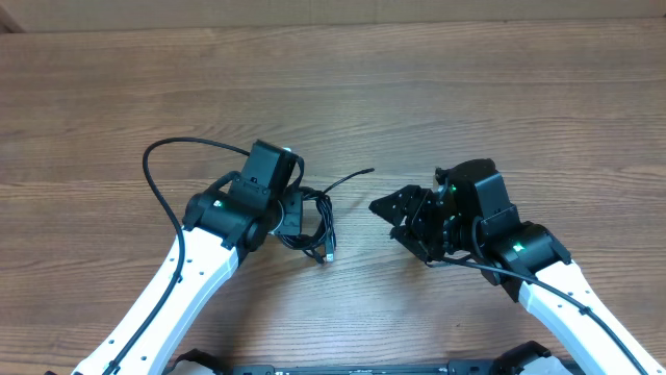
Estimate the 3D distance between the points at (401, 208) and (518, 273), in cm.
19.6
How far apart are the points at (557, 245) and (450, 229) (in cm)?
14.3
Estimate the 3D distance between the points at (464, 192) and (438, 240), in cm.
10.0
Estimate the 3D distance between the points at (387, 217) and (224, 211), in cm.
26.2
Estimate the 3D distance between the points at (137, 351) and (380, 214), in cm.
39.5
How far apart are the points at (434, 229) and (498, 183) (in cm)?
12.7
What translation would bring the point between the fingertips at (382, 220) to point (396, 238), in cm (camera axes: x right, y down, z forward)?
2.4, 2.9, 0.3
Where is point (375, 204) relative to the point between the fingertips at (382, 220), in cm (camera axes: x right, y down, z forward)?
-1.4, -2.6, -2.3
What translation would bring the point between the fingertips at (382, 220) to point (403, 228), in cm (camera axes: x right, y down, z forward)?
3.5, 1.4, 0.9
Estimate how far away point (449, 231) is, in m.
0.643
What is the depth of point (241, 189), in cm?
57.2
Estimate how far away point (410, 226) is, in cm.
65.3
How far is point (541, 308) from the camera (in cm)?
51.3
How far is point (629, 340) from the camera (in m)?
0.459
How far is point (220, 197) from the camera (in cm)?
52.6
